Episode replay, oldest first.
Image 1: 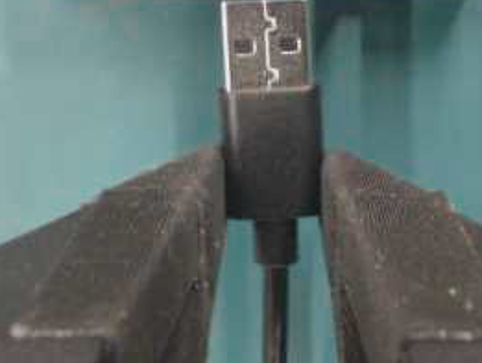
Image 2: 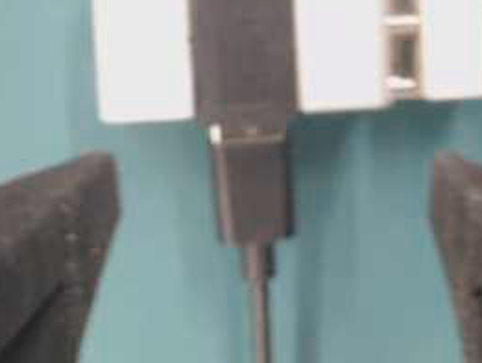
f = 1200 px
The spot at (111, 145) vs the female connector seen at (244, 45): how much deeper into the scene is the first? The gap is 3.0 cm.
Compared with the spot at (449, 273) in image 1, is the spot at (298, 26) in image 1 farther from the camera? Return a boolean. true
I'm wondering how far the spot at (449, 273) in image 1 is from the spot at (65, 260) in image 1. Roughly 3.3 cm.
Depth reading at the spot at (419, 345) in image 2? The camera is 21.5 cm from the spot at (419, 345) in image 2.
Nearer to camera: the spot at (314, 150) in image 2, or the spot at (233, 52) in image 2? The closer one is the spot at (233, 52) in image 2.
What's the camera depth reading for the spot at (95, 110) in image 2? Estimated at 20.7 cm.
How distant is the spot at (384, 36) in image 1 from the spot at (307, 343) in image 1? 4.8 cm or so.
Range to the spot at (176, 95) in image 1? Approximately 17.6 cm.
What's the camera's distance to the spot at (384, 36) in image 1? Looks like 17.6 cm.
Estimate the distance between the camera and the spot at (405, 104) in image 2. Estimated at 20.9 cm.
